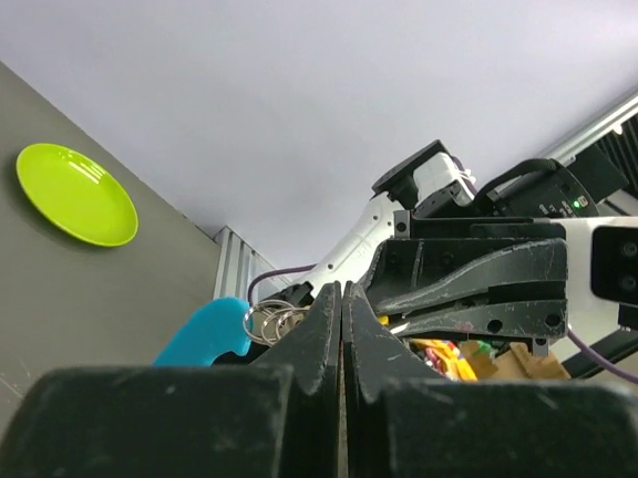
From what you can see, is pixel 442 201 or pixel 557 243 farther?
pixel 442 201

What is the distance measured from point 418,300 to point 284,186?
62.5 centimetres

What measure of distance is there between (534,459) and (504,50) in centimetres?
82.4

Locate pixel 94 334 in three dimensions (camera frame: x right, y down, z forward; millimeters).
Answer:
(-224, 96, 440)

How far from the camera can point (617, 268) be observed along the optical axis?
0.745ft

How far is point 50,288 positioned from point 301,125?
459 millimetres

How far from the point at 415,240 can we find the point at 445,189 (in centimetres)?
19.4

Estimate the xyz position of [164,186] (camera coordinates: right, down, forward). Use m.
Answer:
(-0.270, -0.092, 0.769)

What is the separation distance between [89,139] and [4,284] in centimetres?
31.1

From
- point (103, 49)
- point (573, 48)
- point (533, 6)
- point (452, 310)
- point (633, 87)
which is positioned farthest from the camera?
point (633, 87)

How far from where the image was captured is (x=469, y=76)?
735 millimetres

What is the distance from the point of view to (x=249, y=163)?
2.521ft

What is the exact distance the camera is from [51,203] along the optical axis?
494 millimetres

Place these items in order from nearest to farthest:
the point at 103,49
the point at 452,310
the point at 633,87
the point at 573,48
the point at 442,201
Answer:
the point at 452,310
the point at 442,201
the point at 103,49
the point at 573,48
the point at 633,87

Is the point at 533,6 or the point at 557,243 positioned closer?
the point at 557,243

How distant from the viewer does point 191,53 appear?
2.162 feet

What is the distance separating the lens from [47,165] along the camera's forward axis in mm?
521

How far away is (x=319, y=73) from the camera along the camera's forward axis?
0.699m

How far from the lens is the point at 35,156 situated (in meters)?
0.511

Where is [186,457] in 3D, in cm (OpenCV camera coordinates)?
(-0.9, 1.5, 3.1)

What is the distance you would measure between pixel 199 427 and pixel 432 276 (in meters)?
0.213

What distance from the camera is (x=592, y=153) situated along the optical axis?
0.873 m

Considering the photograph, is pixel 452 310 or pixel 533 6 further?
pixel 533 6
